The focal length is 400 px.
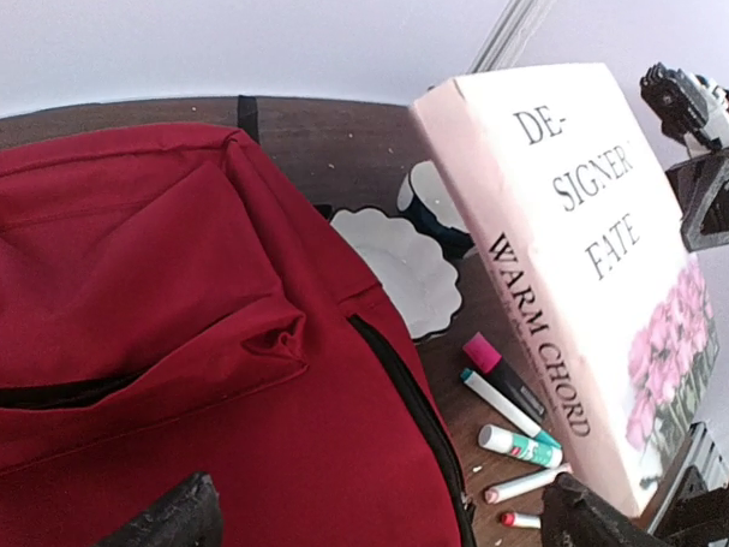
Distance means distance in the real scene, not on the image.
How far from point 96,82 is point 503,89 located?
0.486 m

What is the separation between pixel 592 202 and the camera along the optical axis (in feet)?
0.524

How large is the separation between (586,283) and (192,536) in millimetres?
161

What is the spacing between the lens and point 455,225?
1.232 ft

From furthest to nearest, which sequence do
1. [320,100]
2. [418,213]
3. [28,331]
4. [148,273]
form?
[320,100]
[418,213]
[148,273]
[28,331]

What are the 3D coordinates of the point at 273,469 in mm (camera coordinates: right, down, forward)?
(-43, 91, 170)

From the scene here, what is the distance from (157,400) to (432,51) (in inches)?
25.83

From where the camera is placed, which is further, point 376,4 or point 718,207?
point 376,4

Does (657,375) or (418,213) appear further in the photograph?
(418,213)

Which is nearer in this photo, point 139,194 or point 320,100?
point 139,194

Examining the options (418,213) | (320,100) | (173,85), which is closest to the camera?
(418,213)

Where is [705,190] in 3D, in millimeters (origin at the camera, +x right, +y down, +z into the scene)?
(228, -59, 201)

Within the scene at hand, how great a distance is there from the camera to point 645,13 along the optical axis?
0.423m

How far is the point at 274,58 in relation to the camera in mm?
501

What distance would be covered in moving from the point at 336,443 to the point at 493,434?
170mm

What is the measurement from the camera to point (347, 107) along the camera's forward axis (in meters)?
0.580

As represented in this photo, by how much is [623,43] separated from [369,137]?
1.424ft

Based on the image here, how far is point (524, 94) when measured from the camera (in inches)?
6.20

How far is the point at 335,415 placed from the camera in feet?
0.641

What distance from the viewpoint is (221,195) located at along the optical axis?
0.887 ft

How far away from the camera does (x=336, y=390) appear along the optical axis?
0.206 metres

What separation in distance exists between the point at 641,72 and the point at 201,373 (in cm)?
67.1

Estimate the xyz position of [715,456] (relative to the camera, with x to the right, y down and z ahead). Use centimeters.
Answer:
(54.7, 27.9, 41.8)
